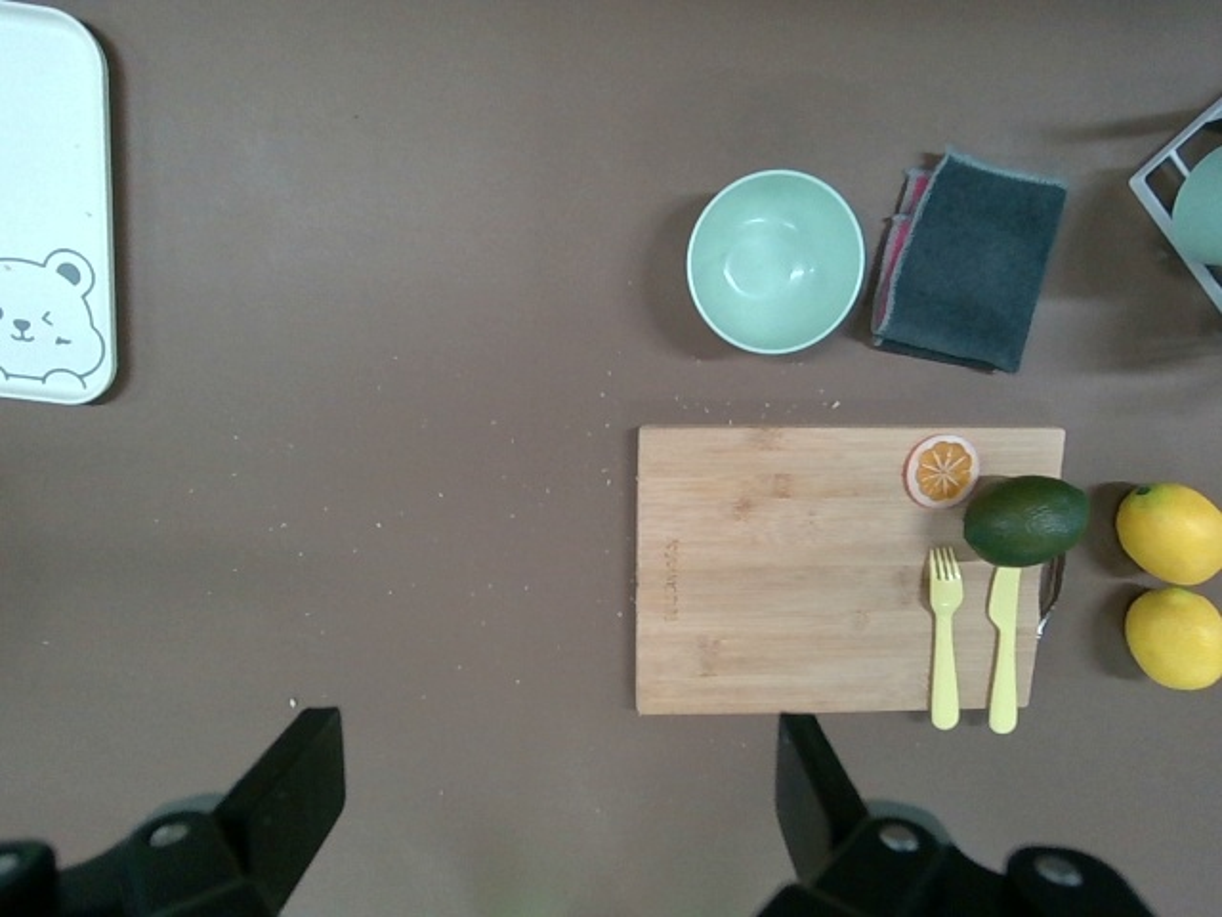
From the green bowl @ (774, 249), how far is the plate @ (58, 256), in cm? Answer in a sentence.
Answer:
From the green bowl @ (774, 249) to the plate @ (58, 256) it is 51.6 centimeters.
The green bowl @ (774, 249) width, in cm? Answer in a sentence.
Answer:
The green bowl @ (774, 249) measures 11.7 centimeters across.
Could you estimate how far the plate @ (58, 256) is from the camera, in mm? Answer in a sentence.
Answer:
The camera sees the plate @ (58, 256) at a depth of 528 millimeters.
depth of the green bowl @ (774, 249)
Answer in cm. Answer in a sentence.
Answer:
The distance between the lens and the green bowl @ (774, 249) is 52.8 centimeters.
